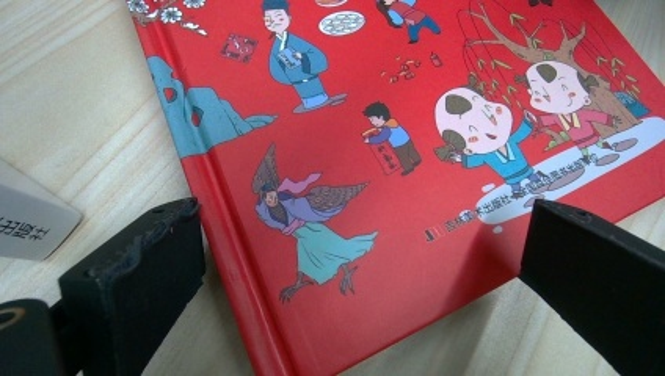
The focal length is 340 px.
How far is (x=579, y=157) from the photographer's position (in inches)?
4.12

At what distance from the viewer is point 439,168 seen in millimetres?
98

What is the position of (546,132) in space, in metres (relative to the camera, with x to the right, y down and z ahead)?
(0.067, -0.018, 0.106)

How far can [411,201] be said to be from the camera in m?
0.094

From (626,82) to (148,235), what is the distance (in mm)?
157

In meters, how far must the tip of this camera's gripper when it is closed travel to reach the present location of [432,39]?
0.062

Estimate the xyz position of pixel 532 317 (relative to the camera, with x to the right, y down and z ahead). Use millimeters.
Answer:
(63, 41, 107)

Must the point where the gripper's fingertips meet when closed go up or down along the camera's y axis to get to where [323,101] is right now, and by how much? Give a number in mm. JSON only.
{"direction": "up", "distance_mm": 33}

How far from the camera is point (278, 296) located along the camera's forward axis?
83 millimetres

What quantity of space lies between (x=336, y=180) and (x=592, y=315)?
6.3 centimetres

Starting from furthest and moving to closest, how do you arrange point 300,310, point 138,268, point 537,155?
point 537,155 > point 300,310 > point 138,268

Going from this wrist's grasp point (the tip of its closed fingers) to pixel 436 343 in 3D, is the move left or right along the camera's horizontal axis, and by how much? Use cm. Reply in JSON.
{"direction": "right", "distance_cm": 2.1}

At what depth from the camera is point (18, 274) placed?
3.68 inches

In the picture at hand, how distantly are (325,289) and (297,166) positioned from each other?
3.3cm

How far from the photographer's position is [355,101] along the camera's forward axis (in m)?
0.102

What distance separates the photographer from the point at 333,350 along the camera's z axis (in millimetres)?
81

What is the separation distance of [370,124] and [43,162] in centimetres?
10.1

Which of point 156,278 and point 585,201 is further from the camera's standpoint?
point 585,201

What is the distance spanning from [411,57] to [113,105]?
0.326 feet

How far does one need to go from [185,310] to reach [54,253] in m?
0.042

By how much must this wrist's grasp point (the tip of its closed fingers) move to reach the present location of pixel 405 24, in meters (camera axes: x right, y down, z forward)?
(0.015, -0.063, 0.001)

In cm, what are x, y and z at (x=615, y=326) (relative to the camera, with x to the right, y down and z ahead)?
(5.3, 2.6, 6.3)

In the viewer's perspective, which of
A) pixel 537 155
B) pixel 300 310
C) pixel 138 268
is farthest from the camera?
pixel 537 155

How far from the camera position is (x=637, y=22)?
0.159 m

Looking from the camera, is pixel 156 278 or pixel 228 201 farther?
pixel 228 201

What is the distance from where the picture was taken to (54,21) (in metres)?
0.120

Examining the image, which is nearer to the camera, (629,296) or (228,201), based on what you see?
(629,296)
